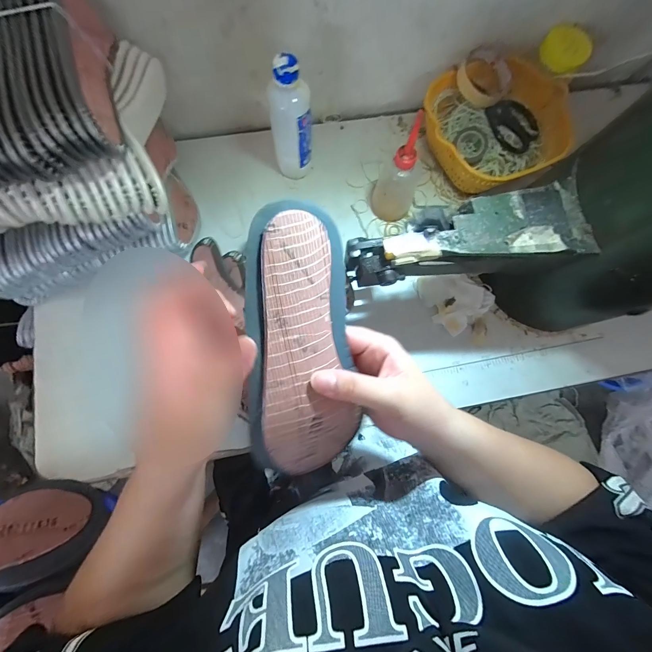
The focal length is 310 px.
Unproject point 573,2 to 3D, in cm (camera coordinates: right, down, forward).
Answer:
(36.5, -47.7, 45.5)

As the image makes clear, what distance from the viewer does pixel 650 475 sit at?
1.083 meters

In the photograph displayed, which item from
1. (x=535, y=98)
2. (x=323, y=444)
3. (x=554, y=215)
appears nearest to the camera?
(x=323, y=444)

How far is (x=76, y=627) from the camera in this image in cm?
23.5

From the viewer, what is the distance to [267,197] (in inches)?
20.16

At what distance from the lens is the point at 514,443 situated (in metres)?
0.292

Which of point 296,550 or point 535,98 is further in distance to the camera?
point 535,98

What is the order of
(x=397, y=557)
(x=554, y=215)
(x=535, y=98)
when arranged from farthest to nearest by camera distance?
(x=535, y=98) → (x=554, y=215) → (x=397, y=557)

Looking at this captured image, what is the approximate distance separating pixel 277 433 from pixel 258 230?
0.146 metres

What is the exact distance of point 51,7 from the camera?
244 millimetres

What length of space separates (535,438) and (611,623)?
122.9 centimetres

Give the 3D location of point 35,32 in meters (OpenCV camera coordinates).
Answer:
(-0.229, -0.232, 0.243)

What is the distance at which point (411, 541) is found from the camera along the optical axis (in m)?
0.235

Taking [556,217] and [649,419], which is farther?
[649,419]

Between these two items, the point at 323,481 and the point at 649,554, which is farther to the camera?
the point at 323,481

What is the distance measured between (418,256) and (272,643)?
31.3 centimetres

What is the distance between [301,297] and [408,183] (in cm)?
31.2

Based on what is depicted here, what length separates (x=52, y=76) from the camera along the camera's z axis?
0.241 m

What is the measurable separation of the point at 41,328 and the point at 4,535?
26.5 cm

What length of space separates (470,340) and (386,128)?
398mm

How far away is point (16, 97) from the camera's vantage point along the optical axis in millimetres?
237

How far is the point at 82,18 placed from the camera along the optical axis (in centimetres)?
27.4

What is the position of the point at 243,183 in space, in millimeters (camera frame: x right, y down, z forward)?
(-137, -237, 510)
